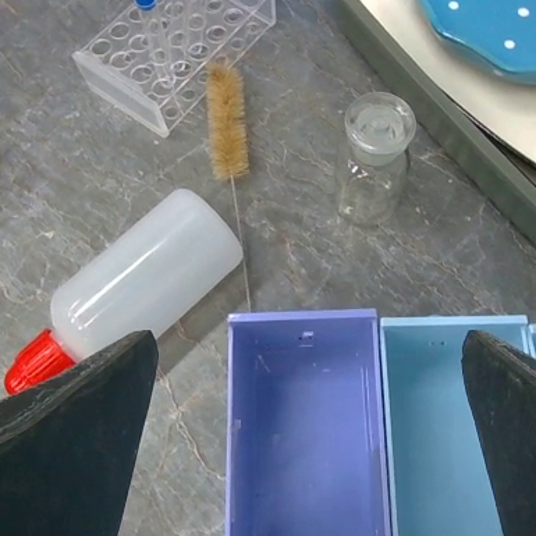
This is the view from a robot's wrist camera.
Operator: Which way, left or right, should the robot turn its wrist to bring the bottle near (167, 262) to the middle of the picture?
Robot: Left
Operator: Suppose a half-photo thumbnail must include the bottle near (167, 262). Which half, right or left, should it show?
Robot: Left
